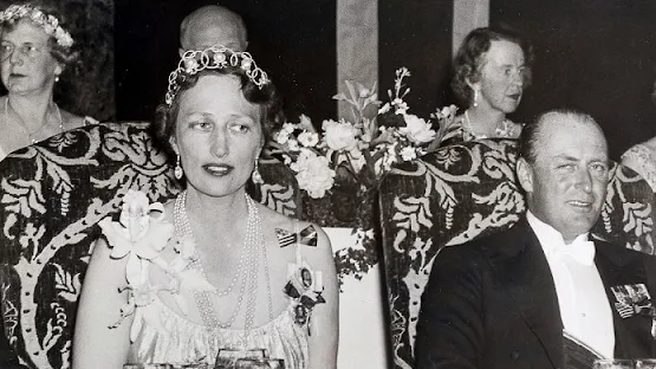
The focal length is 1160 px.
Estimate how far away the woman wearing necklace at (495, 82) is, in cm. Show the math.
Endpoints: (490, 26), (490, 138)
Real size ≈ 34.0 cm
Size in the image = 138 − 26 = 112 px
Depth = focal length × real size ÷ size in the image = 1160 × 34.0 ÷ 112 = 352.1 cm
